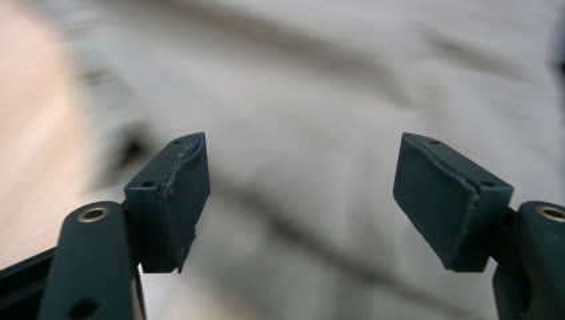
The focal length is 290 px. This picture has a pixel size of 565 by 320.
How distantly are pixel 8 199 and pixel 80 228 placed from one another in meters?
0.149

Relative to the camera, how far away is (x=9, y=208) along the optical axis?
0.162 meters

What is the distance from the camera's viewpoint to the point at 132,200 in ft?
0.241

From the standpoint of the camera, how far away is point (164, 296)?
0.150m

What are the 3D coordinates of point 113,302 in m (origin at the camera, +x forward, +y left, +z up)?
(0.049, 0.029, -0.024)

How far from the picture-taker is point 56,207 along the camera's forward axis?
0.164 m

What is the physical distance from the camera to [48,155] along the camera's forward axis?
177mm

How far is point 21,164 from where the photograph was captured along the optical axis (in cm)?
17.4

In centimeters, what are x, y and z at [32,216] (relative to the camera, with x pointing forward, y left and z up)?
(16.1, 14.0, -3.2)

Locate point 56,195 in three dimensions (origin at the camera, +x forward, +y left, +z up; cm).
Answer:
(16.7, 13.2, -2.0)

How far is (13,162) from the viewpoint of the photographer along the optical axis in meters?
0.174

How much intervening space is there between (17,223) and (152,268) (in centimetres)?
13.7

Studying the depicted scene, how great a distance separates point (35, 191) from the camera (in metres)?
0.167

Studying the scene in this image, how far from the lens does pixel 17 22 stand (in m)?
0.223
